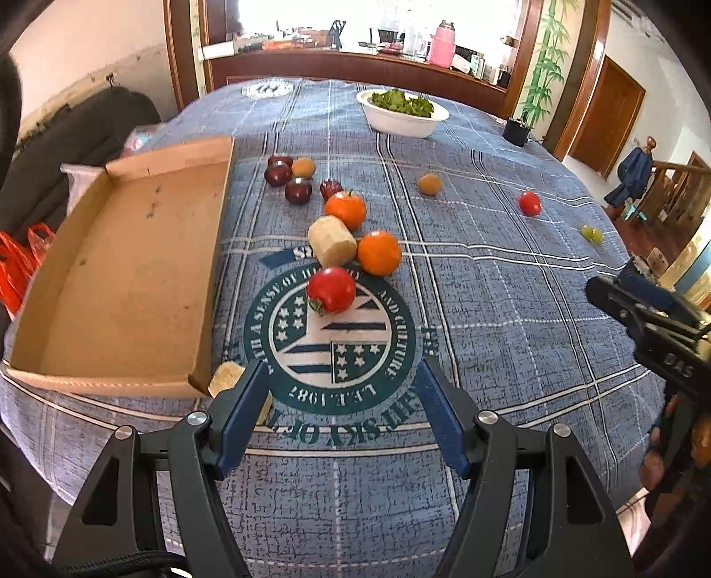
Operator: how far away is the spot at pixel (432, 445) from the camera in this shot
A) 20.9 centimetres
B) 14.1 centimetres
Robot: B)
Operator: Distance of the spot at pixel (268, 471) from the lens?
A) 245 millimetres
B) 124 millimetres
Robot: B)
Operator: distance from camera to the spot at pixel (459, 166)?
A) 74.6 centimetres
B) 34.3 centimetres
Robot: B)
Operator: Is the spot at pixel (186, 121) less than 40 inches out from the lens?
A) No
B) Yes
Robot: B)
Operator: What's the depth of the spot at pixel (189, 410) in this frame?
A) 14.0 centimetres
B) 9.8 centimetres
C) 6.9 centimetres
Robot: A)
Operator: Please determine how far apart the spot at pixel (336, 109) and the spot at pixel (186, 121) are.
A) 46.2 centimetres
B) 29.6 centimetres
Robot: B)
